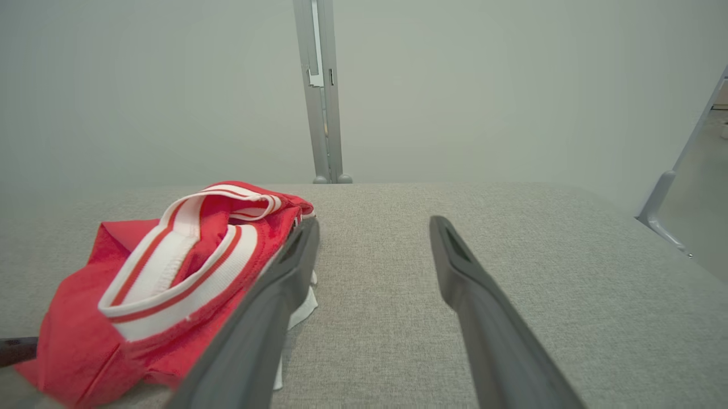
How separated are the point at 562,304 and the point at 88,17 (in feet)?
3.123

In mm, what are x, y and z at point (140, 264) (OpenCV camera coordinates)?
(-109, 30, 136)

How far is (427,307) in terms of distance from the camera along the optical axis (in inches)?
9.03

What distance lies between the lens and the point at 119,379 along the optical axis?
0.521 ft

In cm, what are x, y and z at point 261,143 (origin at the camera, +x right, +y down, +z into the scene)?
(-25.8, -15.2, 71.3)

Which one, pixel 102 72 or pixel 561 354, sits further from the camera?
pixel 102 72

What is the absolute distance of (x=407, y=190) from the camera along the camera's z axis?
1.378 ft

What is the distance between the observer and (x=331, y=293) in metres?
0.241

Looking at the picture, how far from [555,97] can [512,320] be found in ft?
2.579

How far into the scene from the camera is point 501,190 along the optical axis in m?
0.416

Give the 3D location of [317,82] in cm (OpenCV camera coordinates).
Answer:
(-10.5, -27.9, 64.4)

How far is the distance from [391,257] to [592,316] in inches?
6.78

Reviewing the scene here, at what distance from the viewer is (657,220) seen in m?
0.829

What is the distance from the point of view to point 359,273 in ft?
0.858

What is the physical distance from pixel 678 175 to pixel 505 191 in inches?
30.06

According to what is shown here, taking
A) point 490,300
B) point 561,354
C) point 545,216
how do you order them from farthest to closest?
point 545,216, point 561,354, point 490,300

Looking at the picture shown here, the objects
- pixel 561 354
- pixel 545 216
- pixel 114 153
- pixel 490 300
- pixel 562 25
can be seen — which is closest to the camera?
pixel 490 300

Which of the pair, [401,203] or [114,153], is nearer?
[401,203]

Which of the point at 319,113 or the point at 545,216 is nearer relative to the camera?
the point at 545,216

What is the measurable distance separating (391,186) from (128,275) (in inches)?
13.60

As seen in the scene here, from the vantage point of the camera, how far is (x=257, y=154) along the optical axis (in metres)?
0.728

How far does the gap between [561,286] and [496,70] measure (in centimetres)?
55.5

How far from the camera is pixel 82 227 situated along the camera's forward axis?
341mm
